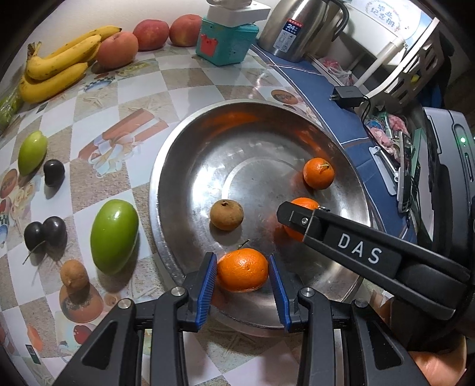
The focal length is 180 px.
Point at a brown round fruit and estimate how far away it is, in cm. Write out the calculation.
Pixel: (226, 214)
Edge pixels: (209, 212), (243, 218)
Size in the image = √((243 - 209)² + (218 - 212)²) = 35 px
Actual size ≈ 2.7 cm
Distance = focal length · actual size / size in the image = 180 · 2.7 / 35 = 13.9 cm
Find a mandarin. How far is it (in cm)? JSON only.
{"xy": [241, 269], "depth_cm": 10.9}
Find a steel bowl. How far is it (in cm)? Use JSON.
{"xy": [166, 178], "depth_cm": 12.8}
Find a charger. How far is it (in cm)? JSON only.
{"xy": [347, 96], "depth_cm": 29.3}
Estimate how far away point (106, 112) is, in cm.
15.2
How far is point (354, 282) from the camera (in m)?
0.147
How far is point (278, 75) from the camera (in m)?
0.279
